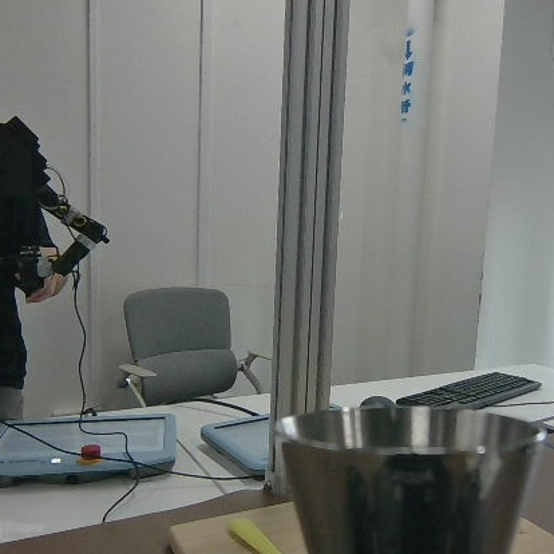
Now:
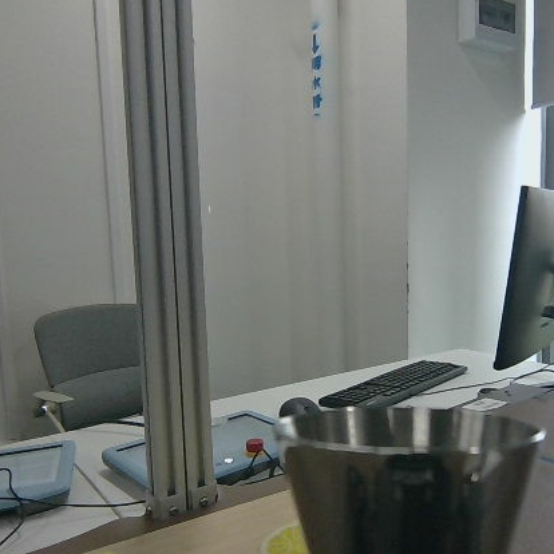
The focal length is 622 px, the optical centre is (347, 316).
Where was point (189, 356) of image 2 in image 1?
[317, 350]
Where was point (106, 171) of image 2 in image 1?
[200, 161]
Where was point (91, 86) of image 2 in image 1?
[194, 79]
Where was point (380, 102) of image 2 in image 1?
[469, 112]
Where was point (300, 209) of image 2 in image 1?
[378, 211]
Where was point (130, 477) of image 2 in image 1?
[228, 453]
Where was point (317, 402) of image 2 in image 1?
[394, 402]
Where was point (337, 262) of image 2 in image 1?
[411, 267]
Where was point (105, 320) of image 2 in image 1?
[187, 303]
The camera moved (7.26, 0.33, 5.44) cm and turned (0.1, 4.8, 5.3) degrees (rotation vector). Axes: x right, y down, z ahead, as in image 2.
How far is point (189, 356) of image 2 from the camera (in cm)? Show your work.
Match in image 1: (317, 350)
Lens distortion: small
Without the rotation = (317, 350) rotated by (-0.1, -4.8, -5.3) degrees = (268, 356)
Shift in x = 268 - 189 = 79 px
Pixels from centre = 268 - 347 = -79 px
Depth = (focal length * move right - pixels from centre * move ahead) / shift = (622 * 7.26 - (-79) * 5.44) / 79 = (4515.72 - (-429.76)) / 79 = 4945.48 / 79 = 62.6 cm
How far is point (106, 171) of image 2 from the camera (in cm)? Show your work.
Match in image 1: (200, 161)
Lens distortion: small
Without the rotation = (200, 161) rotated by (-0.1, -4.8, -5.3) degrees = (130, 175)
Shift in x = 130 - 106 = 24 px
Pixels from centre = 130 - 347 = -217 px
Depth = (focal length * move right - pixels from centre * move ahead) / shift = (622 * 7.26 - (-217) * 5.44) / 24 = (4515.72 - (-1180.48)) / 24 = 5696.2 / 24 = 237.3 cm
